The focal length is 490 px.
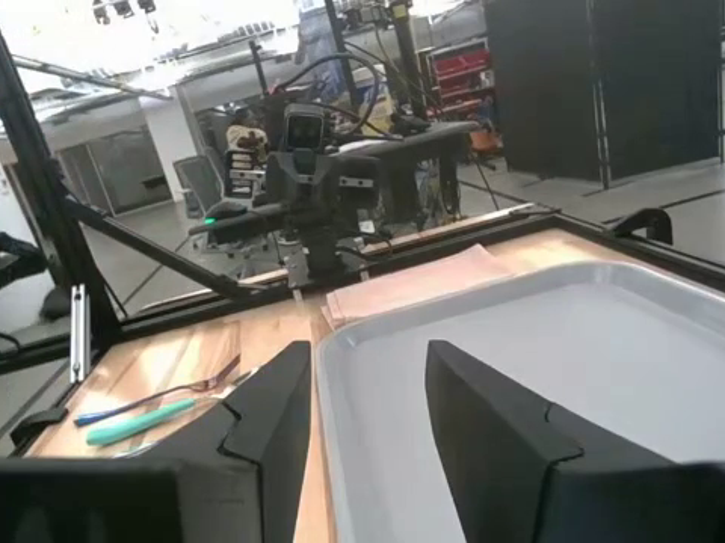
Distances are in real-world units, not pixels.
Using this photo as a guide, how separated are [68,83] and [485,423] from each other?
5.208m

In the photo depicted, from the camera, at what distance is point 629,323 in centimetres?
46.4

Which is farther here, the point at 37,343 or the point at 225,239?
the point at 225,239

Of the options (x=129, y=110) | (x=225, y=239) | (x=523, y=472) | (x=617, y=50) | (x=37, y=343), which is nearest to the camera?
(x=523, y=472)

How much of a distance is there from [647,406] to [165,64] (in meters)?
4.914

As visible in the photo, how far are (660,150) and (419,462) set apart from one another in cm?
456.1

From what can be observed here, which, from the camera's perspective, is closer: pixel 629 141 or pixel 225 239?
pixel 225 239

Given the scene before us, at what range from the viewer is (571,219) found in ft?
2.510

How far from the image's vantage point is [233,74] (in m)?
4.441

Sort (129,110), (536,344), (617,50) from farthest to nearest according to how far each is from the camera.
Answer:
1. (129,110)
2. (617,50)
3. (536,344)

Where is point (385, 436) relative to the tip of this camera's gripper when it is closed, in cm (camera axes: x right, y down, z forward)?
(1.6, 11.1, 27.5)

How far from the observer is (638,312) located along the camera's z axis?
0.480 m

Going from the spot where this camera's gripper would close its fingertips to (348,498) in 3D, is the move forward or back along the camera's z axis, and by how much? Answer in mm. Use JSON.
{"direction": "forward", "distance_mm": 196}

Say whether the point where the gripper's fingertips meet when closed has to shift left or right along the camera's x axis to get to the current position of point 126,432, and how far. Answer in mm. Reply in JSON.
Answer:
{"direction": "left", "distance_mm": 237}

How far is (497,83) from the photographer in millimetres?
4846

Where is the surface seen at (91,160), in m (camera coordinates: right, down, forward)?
(-2.556, -1.045, 4.379)

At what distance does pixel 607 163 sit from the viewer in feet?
13.455

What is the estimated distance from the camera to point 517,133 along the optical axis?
15.691 ft

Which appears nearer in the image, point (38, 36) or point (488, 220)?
point (488, 220)

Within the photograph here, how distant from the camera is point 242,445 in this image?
2.34 inches

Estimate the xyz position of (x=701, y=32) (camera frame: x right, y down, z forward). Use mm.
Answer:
(2520, -1789, 3852)

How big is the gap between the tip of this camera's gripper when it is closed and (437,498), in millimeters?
245

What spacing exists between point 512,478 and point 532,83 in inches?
194.03

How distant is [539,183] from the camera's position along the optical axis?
15.525ft

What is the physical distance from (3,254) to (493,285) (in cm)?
73.0

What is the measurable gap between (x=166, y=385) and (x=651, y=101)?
4.471 m

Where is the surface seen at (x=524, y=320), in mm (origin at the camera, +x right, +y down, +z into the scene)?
(163, 50, 510)
